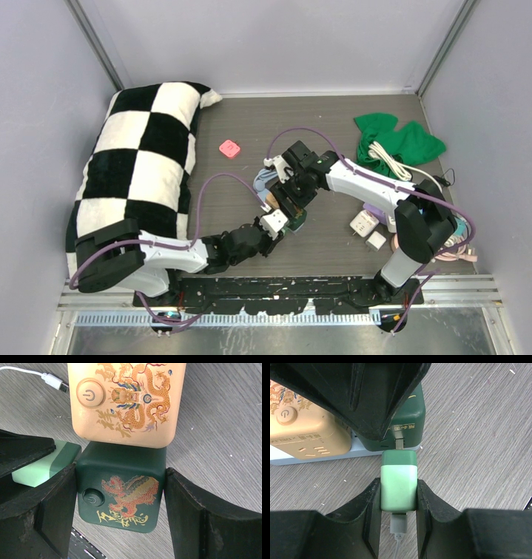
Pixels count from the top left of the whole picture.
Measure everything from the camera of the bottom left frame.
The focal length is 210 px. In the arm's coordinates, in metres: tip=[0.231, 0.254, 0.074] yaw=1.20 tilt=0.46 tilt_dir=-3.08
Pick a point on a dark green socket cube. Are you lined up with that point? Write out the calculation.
Dark green socket cube: pixel (121, 502)
Where the gripper would land: (121, 471)
Error right in the picture ≈ 0.004 m
Error up in the picture ≈ -0.012 m
Picture right, in the arm's axes = (cos(yaw), sin(yaw)) = (cos(1.20), sin(1.20)) = (0.362, 0.932)
Picture up, in the arm's axes = (-sin(yaw), cos(yaw)) = (-0.932, 0.362)
Move = error right · picture right + error up · picture up = 0.004 · (0.362, 0.932) + (-0.012) · (-0.932, 0.362) = (0.013, -0.001) m
Goal = tip + move = (0.231, 0.254) + (0.013, -0.001) = (0.244, 0.253) m
Distance to move = √(0.013² + (-0.001)²) = 0.013 m
Lined up (within 0.02 m)? 0.013 < 0.02, so yes
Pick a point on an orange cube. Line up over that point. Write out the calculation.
Orange cube: pixel (127, 388)
Where the gripper would land: (121, 471)
Error right in the picture ≈ 0.008 m
Error up in the picture ≈ 0.061 m
Picture right, in the arm's axes = (cos(yaw), sin(yaw)) = (cos(1.20), sin(1.20)) = (0.362, 0.932)
Picture up, in the arm's axes = (-sin(yaw), cos(yaw)) = (-0.932, 0.362)
Move = error right · picture right + error up · picture up = 0.008 · (0.362, 0.932) + 0.061 · (-0.932, 0.362) = (-0.054, 0.030) m
Goal = tip + move = (0.231, 0.254) + (-0.054, 0.030) = (0.177, 0.284) m
Distance to move = √((-0.054)² + 0.030²) = 0.062 m
Lined up before moving (within 0.02 m)? 0.062 ≥ 0.02, so no
